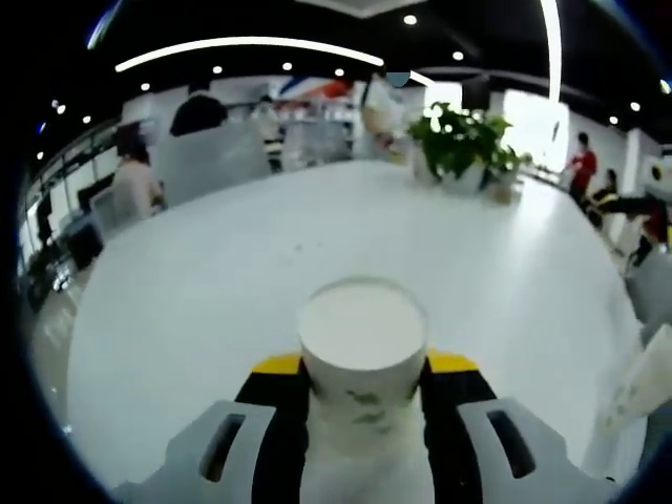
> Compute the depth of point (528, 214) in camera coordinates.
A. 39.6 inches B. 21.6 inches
B.
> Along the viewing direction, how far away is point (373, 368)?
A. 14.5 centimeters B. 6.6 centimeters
B.
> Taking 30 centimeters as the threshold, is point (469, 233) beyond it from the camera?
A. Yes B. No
A.
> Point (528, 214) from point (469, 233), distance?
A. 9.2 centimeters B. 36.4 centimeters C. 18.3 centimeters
B.
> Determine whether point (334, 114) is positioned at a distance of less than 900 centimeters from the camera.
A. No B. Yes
B.
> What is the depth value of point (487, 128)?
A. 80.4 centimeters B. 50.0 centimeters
B.
